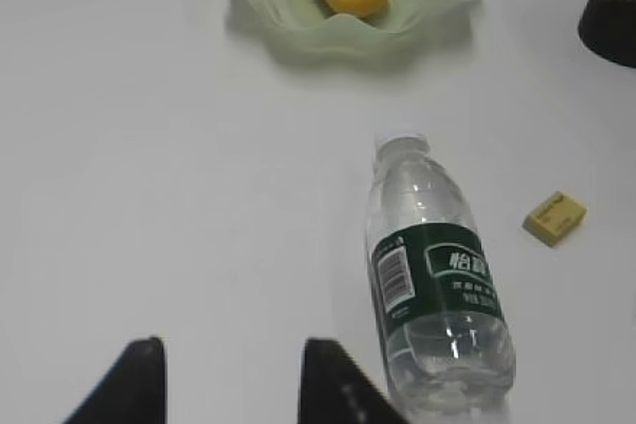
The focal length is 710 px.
In an unmirrored copy of the camera image, which side of the bottle seen at (448, 352) would the yellow eraser seen at (551, 222) appear on: right or left?
Right.
If the bottle seen at (448, 352) were mistakenly moved to exactly where the yellow eraser seen at (551, 222) is, would it shift to the left or right?
Right.
If you spun the picture half a turn, which of the bottle seen at (448, 352) or the yellow eraser seen at (551, 222) would sit higher in the frame?
The bottle.
If a report wrongly lists one of the bottle seen at (448, 352) or the yellow eraser seen at (551, 222) as the smaller, which one does it list?
The bottle.
When sorting by increasing size, is it an error if the yellow eraser seen at (551, 222) comes later than the bottle seen at (448, 352)?
Yes.
